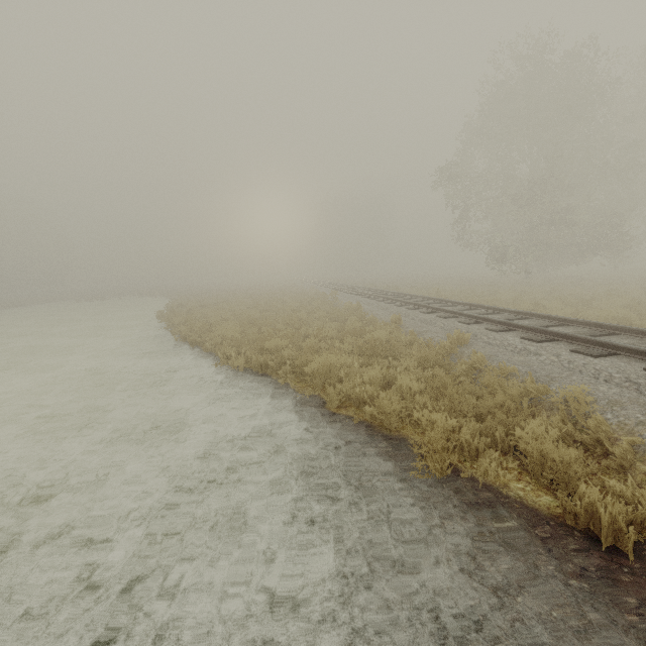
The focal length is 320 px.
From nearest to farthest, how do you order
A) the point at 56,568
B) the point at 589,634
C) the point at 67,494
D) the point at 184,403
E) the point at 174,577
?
the point at 589,634, the point at 174,577, the point at 56,568, the point at 67,494, the point at 184,403

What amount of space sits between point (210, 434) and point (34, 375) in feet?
27.9

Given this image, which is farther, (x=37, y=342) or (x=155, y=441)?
(x=37, y=342)

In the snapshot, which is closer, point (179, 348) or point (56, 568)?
point (56, 568)

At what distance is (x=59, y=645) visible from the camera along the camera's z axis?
8.34 ft

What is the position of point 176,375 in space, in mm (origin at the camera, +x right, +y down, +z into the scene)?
(-3979, 1436, 8750)

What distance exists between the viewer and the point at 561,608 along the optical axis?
7.90ft

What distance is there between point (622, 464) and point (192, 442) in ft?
18.8

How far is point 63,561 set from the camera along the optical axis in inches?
130

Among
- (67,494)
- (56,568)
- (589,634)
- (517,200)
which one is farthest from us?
(517,200)

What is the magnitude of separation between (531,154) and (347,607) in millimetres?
33297

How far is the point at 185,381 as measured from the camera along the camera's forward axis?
27.1 ft

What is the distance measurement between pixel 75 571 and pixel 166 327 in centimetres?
1421

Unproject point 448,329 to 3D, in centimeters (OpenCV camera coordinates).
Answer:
(364, 19, 935)

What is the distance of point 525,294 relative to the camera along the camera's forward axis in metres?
17.1

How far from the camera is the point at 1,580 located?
314 cm

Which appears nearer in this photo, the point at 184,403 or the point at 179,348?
the point at 184,403

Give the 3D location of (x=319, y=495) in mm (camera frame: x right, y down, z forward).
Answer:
(-42, 2038, 3824)

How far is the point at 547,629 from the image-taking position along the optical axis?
2291mm

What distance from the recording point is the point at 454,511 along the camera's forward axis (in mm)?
3391
